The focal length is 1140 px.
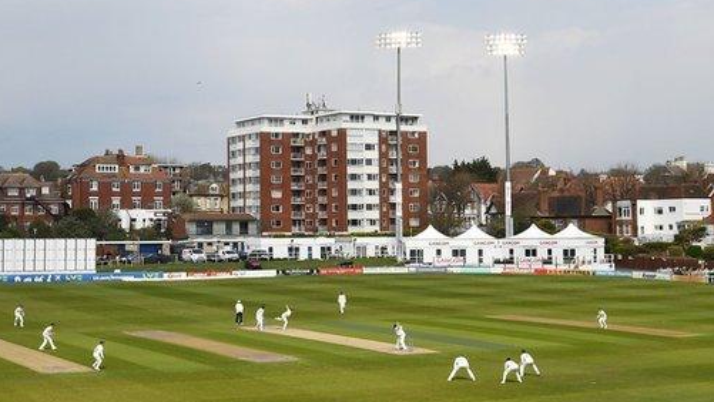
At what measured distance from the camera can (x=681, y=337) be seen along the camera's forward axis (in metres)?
45.9

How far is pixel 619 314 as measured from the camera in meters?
57.2

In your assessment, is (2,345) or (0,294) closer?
(2,345)

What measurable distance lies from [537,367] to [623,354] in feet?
16.1

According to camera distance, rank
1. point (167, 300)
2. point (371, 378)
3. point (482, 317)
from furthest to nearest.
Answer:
1. point (167, 300)
2. point (482, 317)
3. point (371, 378)

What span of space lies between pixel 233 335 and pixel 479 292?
27.4m

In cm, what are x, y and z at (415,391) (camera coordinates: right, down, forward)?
(163, 530, 3193)

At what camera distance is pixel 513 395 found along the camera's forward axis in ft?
102

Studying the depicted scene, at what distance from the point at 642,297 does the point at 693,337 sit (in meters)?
22.4

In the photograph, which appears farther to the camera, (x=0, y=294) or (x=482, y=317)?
(x=0, y=294)

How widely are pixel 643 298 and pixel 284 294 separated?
22160 mm

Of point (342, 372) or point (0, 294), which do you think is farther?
point (0, 294)

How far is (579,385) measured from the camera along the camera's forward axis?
108 ft

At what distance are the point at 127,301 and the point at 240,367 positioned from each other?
3204cm

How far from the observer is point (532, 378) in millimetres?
34229

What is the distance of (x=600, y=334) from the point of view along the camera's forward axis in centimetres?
4716

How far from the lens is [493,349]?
4159 centimetres

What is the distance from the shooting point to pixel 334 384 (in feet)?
110

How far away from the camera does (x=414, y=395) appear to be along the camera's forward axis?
1228 inches

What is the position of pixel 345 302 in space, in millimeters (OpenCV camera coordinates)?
(-635, 5710, 64205)

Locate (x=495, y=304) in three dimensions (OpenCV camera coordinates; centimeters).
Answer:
(778, 581, 6421)

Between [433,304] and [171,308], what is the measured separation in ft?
48.0

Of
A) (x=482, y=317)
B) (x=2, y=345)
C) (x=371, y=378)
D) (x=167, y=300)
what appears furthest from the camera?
(x=167, y=300)
